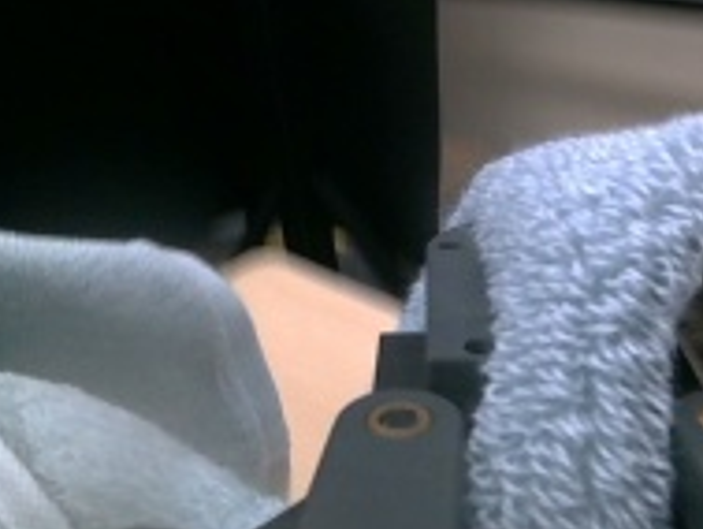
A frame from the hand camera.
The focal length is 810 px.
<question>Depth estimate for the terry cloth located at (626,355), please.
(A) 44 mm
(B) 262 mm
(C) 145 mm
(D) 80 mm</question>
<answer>D</answer>
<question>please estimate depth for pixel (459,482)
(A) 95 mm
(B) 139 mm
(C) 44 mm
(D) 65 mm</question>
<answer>D</answer>
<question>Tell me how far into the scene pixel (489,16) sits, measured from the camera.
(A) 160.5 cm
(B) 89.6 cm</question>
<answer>A</answer>
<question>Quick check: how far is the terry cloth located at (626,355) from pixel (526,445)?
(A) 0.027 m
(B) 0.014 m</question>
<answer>B</answer>
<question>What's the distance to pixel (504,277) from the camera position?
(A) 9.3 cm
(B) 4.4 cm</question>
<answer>A</answer>
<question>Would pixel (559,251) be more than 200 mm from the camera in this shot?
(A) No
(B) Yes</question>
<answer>A</answer>
